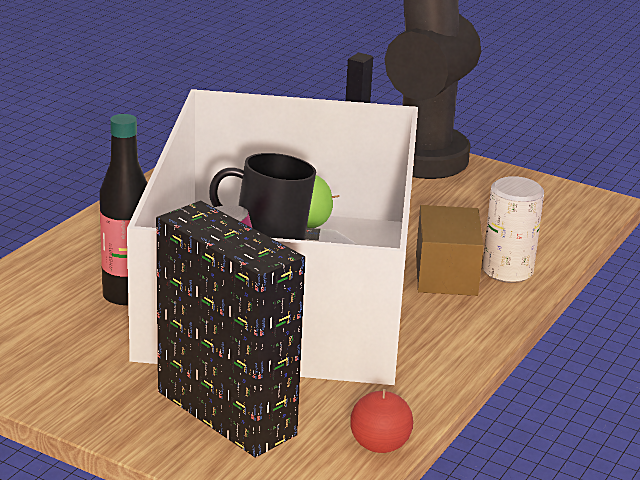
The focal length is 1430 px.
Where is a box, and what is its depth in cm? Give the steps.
Location: (449, 250)
Opposite edges: (416, 248), (482, 252)
Span in pixels = sqrt((482 - 416)**2 + (252 - 248)**2) = 66 px
Physical span ~ 8.3 cm
Depth = focal length * physical span / span in pixels = 1430 * 8.3 / 66 = 179.8 cm
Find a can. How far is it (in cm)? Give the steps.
Location: (512, 229)
Opposite edges: (507, 282), (519, 177)
Span in pixels = sqrt((519 - 507)**2 + (282 - 177)**2) = 106 px
Physical span ~ 13.4 cm
Depth = focal length * physical span / span in pixels = 1430 * 13.4 / 106 = 180.8 cm
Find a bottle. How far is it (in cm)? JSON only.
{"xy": [119, 206], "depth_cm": 166.0}
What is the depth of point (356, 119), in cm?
187.8
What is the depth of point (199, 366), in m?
1.489
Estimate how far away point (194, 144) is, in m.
1.913
